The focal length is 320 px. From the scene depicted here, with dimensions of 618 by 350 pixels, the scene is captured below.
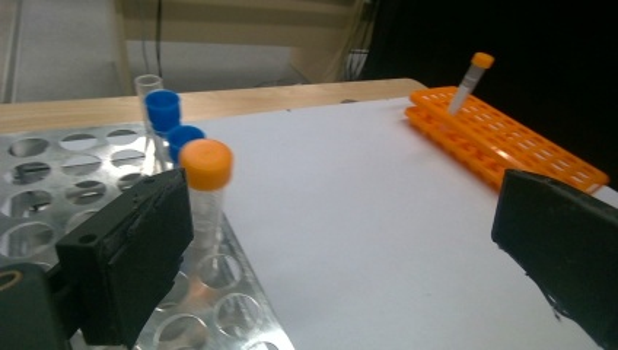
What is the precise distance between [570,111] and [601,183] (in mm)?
680

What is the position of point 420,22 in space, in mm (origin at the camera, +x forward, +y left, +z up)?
(1358, -483, 658)

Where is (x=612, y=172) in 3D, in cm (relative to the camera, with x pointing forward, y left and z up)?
(80.2, -77.6, 0.6)

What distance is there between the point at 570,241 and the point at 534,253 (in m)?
0.010

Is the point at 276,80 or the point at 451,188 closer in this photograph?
the point at 451,188

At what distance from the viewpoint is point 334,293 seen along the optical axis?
0.238m

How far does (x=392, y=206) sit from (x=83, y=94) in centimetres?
171.8

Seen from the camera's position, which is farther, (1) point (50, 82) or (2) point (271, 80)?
(2) point (271, 80)

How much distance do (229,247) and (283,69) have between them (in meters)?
2.258

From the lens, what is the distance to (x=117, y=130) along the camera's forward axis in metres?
0.209

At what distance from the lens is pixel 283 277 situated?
0.238 metres

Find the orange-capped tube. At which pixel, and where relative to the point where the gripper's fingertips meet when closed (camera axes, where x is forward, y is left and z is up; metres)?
[204, 191], offset (0.015, 0.052, 0.001)

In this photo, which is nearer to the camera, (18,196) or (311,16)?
(18,196)

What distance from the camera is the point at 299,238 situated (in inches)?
10.66

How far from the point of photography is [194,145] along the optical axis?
5.06 inches

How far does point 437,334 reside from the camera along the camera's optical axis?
233 mm

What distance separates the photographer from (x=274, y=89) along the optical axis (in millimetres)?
520

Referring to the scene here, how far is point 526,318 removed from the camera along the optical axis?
262 millimetres
